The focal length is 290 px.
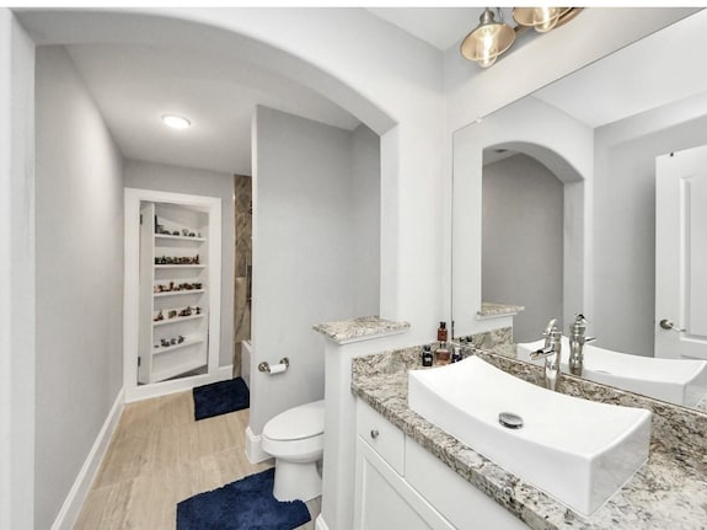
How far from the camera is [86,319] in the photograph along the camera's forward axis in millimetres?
1877

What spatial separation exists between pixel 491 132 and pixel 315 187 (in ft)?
4.23

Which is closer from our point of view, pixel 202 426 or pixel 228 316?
pixel 202 426

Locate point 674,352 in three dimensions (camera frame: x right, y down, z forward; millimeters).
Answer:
(977, 265, 837)

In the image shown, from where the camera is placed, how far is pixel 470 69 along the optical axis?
138 cm

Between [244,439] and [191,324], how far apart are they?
6.51 feet

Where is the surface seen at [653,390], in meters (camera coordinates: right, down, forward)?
(0.89, 0.37, 0.82)

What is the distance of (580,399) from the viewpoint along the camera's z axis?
35.4 inches

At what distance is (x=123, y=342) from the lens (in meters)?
2.98

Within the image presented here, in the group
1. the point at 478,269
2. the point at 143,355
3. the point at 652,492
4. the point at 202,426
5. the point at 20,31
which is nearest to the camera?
the point at 652,492

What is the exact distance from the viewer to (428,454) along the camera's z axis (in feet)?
2.86

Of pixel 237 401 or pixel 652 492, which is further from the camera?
pixel 237 401

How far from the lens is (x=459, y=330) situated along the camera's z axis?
4.82 ft

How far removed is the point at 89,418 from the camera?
6.29 ft

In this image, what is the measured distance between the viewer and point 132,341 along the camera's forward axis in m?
3.04

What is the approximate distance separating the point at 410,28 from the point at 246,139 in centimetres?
167

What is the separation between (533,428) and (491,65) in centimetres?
146

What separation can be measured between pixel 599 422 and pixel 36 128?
2.28 m

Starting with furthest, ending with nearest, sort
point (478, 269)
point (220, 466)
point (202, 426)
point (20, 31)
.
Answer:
point (202, 426), point (220, 466), point (478, 269), point (20, 31)

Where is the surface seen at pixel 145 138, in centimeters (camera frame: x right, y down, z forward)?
(-175, -107, 256)

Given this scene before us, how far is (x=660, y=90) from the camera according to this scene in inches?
33.9

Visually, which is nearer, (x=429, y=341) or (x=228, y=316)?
(x=429, y=341)

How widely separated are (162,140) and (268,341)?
2.00 metres
